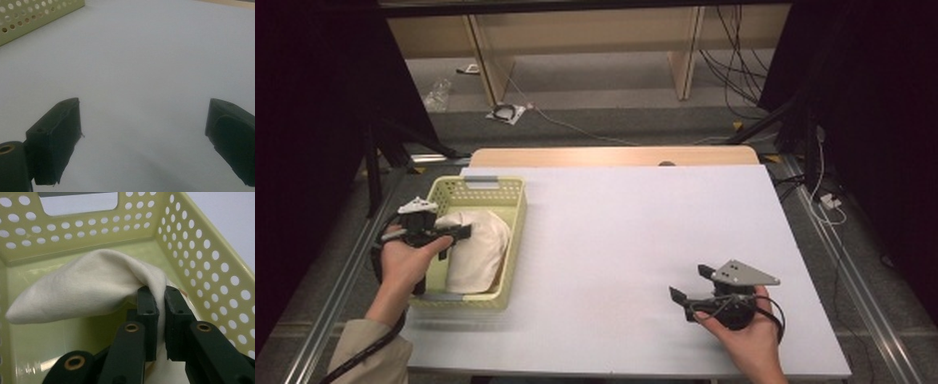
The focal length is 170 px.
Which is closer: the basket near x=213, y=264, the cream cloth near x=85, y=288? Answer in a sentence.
In the depth comparison of the basket near x=213, y=264 and the cream cloth near x=85, y=288, the closer one is the cream cloth.

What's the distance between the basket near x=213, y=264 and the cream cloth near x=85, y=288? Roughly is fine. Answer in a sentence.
The segment joining the basket near x=213, y=264 and the cream cloth near x=85, y=288 has a length of 5 in.

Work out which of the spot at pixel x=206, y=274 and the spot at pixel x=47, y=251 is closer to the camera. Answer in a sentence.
Of the spot at pixel x=206, y=274 and the spot at pixel x=47, y=251, nearest the camera position is the spot at pixel x=206, y=274.

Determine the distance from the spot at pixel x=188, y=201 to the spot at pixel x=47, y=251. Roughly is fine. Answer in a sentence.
The estimated distance from the spot at pixel x=47, y=251 to the spot at pixel x=188, y=201 is 7 in.

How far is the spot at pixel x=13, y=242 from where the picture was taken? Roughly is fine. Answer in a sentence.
The image puts the spot at pixel x=13, y=242 at a depth of 8 in.

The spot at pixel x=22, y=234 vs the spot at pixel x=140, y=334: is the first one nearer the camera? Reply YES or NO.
NO

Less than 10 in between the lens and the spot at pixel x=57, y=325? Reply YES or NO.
YES

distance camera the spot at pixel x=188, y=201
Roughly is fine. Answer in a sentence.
From where the picture was taken, the spot at pixel x=188, y=201 is about 7 in away.

